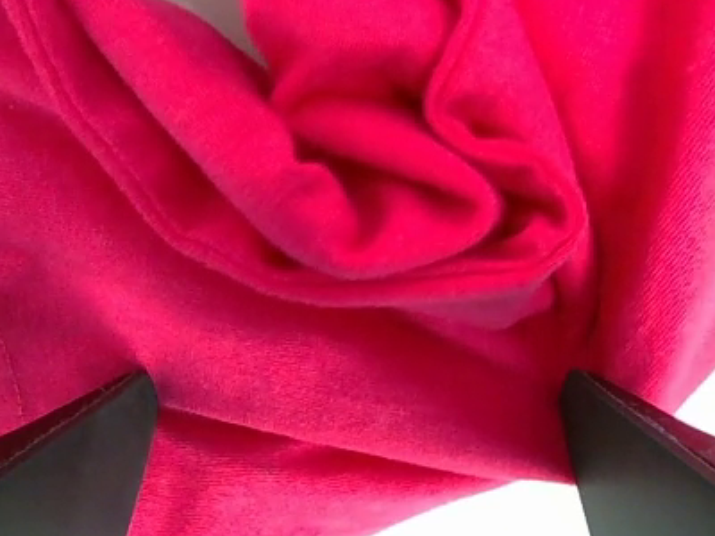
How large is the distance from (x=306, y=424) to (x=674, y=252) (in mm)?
75

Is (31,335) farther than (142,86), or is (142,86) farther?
(31,335)

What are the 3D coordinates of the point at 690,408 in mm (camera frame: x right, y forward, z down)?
(87, 183, 37)

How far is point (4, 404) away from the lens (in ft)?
0.458

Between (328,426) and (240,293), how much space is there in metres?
0.031

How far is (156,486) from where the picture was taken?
0.144 metres

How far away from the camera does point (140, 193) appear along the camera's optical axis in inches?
4.73

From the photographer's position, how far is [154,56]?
113mm

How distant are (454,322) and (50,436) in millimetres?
73

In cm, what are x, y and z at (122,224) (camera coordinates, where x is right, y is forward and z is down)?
(-4.3, 12.6, -0.8)

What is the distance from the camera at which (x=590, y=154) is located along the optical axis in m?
0.124

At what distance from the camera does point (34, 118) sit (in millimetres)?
123

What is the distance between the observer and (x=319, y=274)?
124 mm

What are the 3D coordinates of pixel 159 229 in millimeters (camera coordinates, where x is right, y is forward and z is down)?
(-35, 122, -6)

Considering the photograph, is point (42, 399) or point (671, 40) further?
point (42, 399)

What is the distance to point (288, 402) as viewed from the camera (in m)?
0.134

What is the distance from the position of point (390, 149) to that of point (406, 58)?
14 millimetres

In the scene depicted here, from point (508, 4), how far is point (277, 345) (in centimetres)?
7.1

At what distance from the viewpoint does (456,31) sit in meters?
0.111
